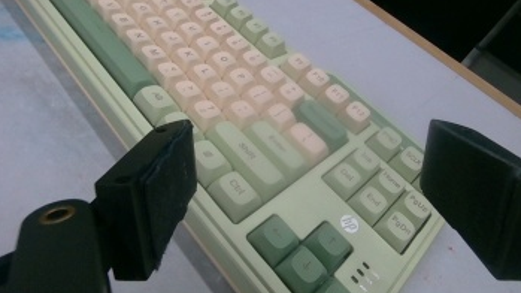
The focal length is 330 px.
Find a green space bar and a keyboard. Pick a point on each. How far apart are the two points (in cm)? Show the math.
Green space bar: pixel (121, 65), depth: about 19.0 cm
Keyboard: pixel (312, 221), depth: about 16.4 cm
Difference in the image plane: about 13.9 cm
Depth difference = 19.0 - 16.4 = 2.6 cm
Straight-line distance = sqrt(difference in the image plane^2 + depth difference^2) = sqrt(13.9^2 + 2.6^2) = 14.1 cm
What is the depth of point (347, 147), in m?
0.20
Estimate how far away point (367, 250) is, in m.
0.16
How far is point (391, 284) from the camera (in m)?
0.15
